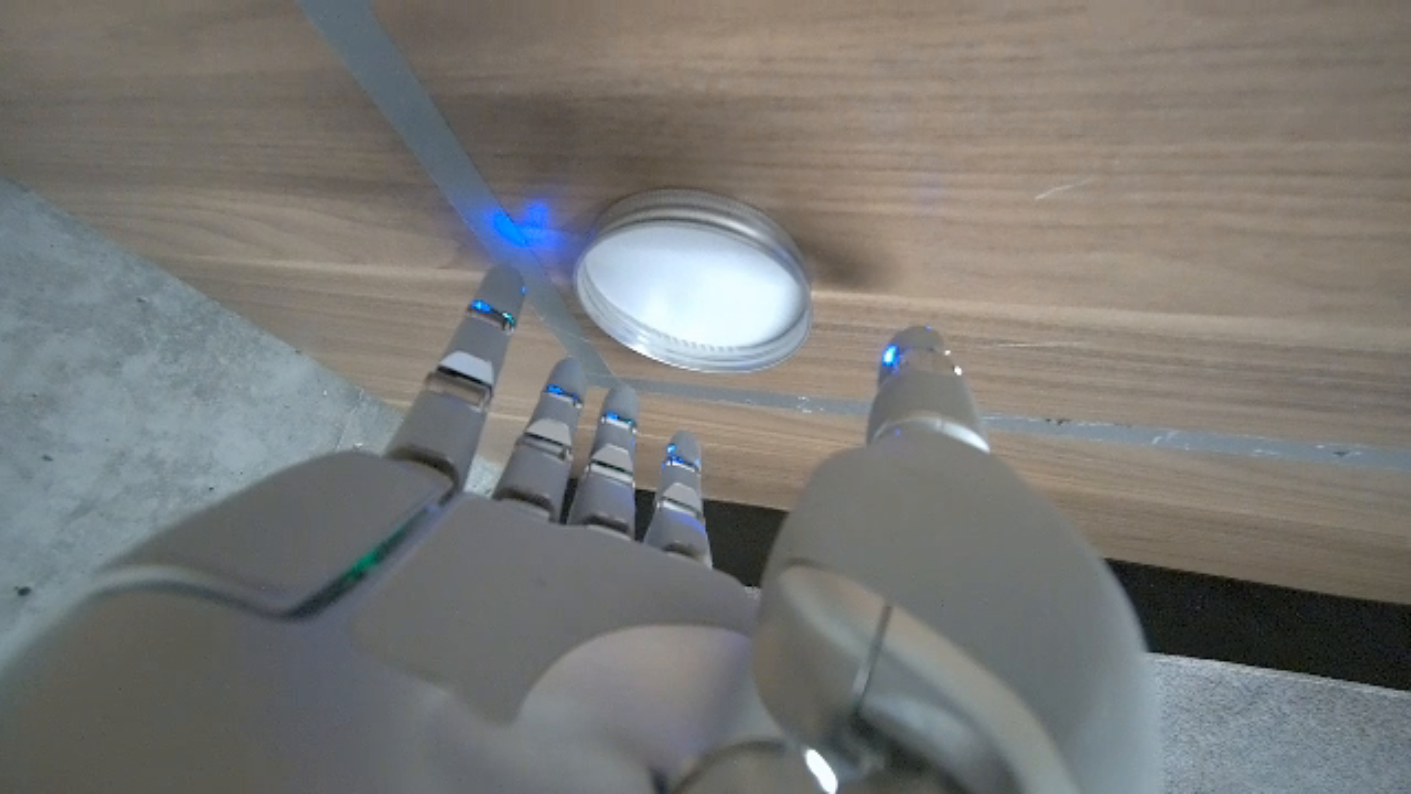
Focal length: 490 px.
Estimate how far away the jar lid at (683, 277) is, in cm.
16.6
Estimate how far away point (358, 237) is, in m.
0.20
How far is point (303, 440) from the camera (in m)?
0.35
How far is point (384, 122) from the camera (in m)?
0.14
